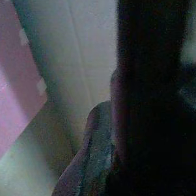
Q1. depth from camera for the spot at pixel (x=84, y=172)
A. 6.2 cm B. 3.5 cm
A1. A.

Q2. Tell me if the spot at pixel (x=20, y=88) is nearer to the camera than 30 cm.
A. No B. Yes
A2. A.

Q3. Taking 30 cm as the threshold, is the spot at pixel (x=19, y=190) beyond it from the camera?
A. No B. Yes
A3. B.

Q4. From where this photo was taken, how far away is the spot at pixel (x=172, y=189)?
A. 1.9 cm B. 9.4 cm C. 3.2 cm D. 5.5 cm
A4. D.

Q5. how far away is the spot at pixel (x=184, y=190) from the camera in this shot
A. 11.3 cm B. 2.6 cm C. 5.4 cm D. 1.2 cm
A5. C.

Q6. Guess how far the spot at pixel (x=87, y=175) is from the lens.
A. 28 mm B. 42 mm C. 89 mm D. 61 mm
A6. D.

